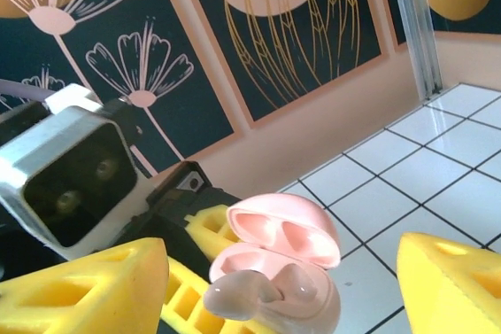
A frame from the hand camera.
[request] Give the along-axis distance from the fingertip plane to the open case at (281, 250). I need it in millimetres.
[reply] 29
